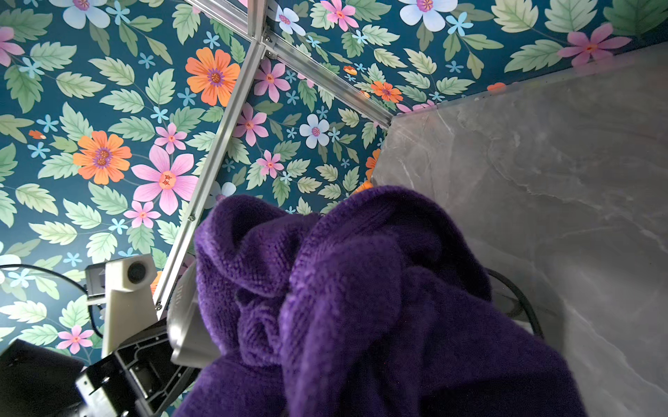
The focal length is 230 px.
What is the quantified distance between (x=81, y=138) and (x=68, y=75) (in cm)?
10.9

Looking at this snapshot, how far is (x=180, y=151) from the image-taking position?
1.764 feet

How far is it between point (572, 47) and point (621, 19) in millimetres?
42

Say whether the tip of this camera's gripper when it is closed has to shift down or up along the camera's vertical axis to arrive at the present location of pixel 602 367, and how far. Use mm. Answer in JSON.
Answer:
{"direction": "down", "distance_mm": 82}

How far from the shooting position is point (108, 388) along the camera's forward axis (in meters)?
0.185

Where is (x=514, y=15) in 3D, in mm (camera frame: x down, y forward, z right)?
(-213, 283, 205)

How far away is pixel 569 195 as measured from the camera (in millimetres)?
256

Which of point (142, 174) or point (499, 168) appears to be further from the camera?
point (142, 174)

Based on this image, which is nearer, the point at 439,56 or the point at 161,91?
the point at 439,56

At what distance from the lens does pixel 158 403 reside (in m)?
0.190

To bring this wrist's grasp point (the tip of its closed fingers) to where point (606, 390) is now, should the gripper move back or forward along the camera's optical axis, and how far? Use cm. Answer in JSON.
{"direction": "forward", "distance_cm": 10.0}

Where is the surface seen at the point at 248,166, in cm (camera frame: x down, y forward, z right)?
(-8.7, 59.6, -24.5)

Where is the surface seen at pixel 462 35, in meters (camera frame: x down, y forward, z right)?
(-0.226, 0.337, 0.169)

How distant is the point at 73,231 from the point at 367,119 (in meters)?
0.725

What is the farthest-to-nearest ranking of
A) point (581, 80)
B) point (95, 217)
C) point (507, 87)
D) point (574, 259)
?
1. point (95, 217)
2. point (507, 87)
3. point (581, 80)
4. point (574, 259)

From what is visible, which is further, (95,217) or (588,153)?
(95,217)

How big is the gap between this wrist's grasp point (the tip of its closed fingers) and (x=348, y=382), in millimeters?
41

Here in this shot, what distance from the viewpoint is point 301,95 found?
2.008ft

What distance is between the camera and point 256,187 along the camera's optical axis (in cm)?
61.3

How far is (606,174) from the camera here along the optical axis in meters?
0.235

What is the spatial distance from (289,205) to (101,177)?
1.313ft

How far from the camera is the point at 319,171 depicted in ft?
2.199

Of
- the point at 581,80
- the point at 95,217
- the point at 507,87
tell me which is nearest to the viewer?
the point at 581,80

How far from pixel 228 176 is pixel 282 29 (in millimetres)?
339

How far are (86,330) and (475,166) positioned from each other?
857 millimetres

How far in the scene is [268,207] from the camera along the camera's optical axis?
0.103m

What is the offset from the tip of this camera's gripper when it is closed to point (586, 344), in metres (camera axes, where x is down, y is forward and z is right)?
(0.070, 0.117, 0.218)
